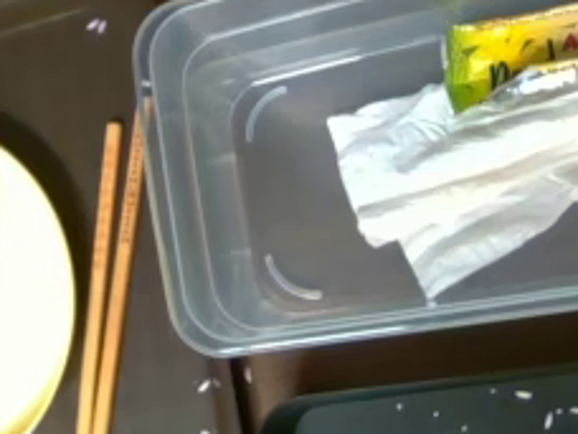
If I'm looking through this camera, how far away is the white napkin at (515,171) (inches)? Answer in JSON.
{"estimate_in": 13.9}
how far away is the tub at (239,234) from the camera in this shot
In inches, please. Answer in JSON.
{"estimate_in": 15.3}
